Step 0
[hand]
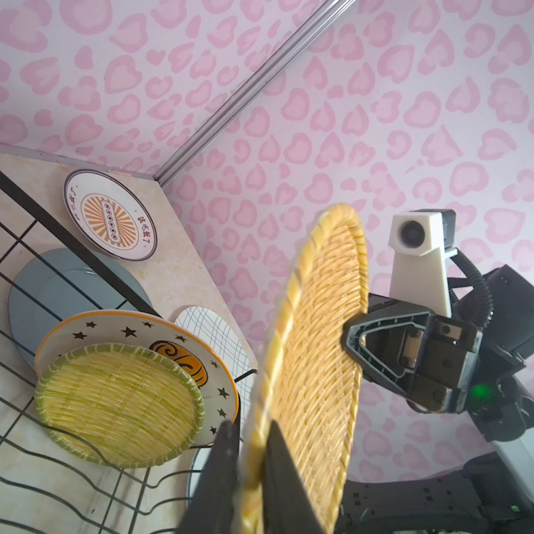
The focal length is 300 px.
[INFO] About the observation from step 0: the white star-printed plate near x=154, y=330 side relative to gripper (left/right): left
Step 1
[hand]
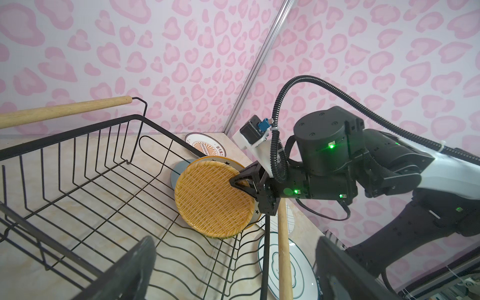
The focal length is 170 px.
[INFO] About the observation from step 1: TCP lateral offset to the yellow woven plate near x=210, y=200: left by 1.9 inches
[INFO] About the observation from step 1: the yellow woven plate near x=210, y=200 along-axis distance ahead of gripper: 9.2 inches
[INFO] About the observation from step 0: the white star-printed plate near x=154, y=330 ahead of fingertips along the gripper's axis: 6.8 inches
